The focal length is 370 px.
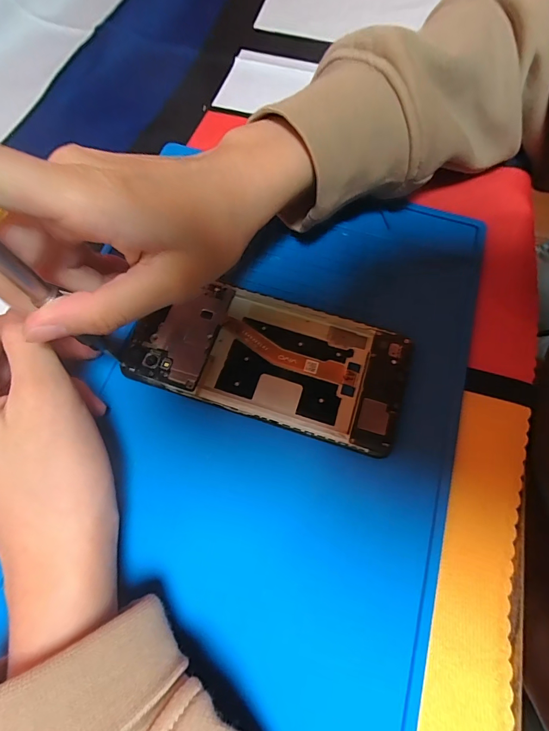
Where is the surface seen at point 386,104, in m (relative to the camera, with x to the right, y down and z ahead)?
(0.059, -0.137, 0.194)

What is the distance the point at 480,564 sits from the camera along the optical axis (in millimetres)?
174

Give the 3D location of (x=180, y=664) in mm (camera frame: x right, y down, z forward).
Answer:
(-33, 105, 130)

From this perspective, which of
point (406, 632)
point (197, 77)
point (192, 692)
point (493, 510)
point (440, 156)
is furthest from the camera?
point (197, 77)

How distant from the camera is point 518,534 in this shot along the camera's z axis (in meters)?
0.180

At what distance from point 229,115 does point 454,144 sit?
0.166 m

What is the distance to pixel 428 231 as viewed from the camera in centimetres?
24.7

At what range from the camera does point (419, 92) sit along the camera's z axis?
0.640 ft

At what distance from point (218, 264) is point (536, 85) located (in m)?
0.229

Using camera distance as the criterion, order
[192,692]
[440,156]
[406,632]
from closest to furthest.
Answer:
[192,692]
[406,632]
[440,156]

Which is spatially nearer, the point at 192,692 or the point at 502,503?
the point at 192,692

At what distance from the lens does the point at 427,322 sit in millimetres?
214

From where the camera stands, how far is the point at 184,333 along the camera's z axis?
20.6 cm

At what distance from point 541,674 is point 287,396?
0.237m

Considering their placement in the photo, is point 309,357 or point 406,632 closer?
point 406,632

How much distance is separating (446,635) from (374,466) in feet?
0.254

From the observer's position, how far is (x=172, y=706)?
0.114 metres

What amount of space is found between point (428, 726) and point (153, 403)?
0.616 ft

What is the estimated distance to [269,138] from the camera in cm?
17.8

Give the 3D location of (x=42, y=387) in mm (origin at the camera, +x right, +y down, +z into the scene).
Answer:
(-89, 8, 141)

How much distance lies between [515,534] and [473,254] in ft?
0.539

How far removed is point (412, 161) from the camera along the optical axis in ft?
0.680

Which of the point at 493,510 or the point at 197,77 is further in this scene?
the point at 197,77
